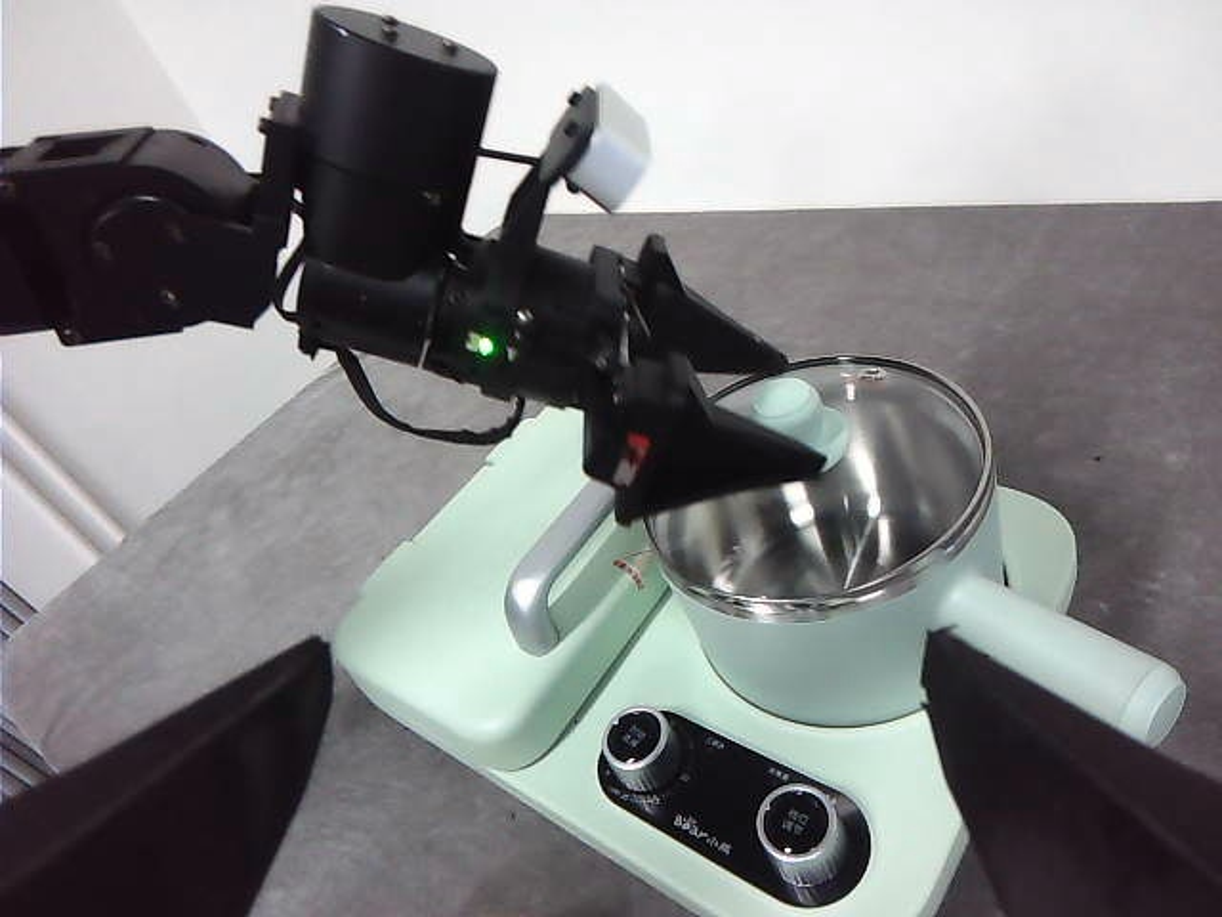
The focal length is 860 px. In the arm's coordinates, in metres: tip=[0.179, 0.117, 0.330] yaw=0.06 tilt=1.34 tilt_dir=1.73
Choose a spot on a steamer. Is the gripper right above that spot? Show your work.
Steamer: pixel (841, 633)
Spot straight below the gripper: below the image
Error right in the image ≈ 0.020 m
Error up in the image ≈ 0.154 m
Image right, in the arm's axes = (cos(yaw), sin(yaw)) = (cos(0.06), sin(0.06)) = (0.998, 0.060)
Image up, in the arm's axes = (-sin(yaw), cos(yaw)) = (-0.060, 0.998)
Move = error right × image right + error up × image up = 0.020 × (0.998, 0.060) + 0.154 × (-0.060, 0.998) = (0.011, 0.155) m
New position = tip + move = (0.179, 0.117) + (0.011, 0.155) = (0.190, 0.272) m
Distance to move = √(0.011² + 0.155²) = 0.155 m
Lined up (within 0.02 m)? 0.155 ≥ 0.02, so no
